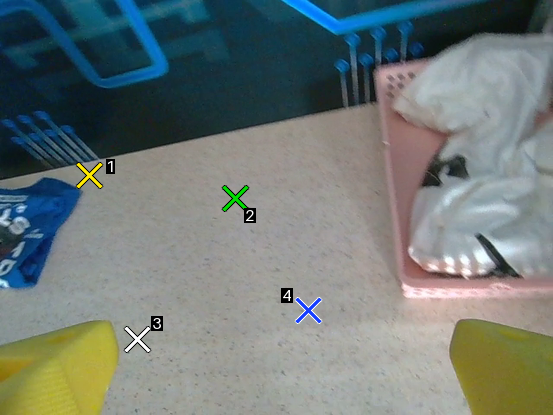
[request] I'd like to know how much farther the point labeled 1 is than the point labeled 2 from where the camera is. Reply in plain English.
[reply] 11.8 cm behind.
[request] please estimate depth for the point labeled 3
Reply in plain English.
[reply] It's 45.8 cm away.
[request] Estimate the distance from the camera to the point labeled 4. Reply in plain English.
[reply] Somewhere near 42.1 cm.
